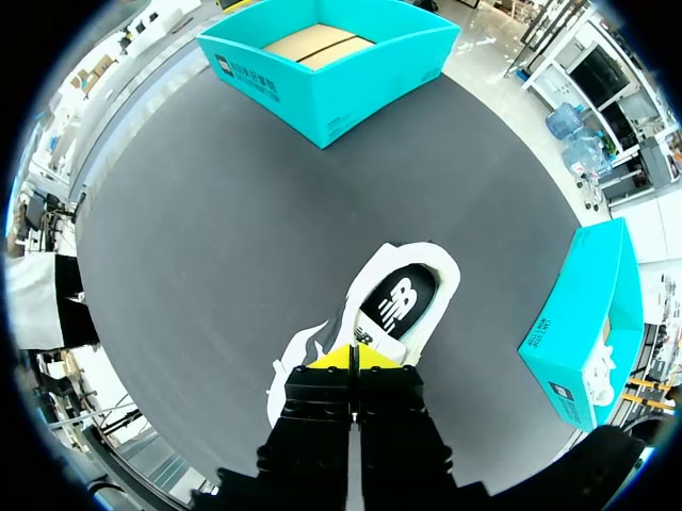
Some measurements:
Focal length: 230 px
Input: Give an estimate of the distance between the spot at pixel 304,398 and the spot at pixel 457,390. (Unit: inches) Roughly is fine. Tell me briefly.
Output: Looks like 11 inches.
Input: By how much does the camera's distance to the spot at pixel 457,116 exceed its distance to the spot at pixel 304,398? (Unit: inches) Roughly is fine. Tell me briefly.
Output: It's 9 inches farther away.
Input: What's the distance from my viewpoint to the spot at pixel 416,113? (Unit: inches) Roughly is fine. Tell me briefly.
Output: 12 inches from the camera.
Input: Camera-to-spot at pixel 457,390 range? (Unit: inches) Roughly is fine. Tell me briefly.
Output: It's 10 inches away.
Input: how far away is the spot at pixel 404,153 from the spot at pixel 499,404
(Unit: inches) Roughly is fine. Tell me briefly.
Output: approx 17 inches
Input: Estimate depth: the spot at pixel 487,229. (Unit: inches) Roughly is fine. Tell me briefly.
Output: 11 inches or so.
